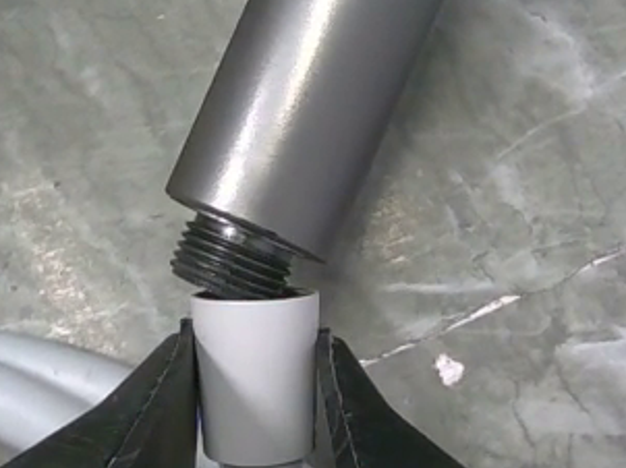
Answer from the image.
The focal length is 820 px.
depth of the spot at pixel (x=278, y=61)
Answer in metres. ~0.135 metres
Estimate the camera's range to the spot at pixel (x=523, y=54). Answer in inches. ~7.4 inches
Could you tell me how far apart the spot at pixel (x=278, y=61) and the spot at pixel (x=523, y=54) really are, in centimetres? ~7.6 centimetres
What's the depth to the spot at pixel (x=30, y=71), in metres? ~0.192 metres
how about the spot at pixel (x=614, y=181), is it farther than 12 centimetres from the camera yes
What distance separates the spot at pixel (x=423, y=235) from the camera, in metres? ~0.182 metres
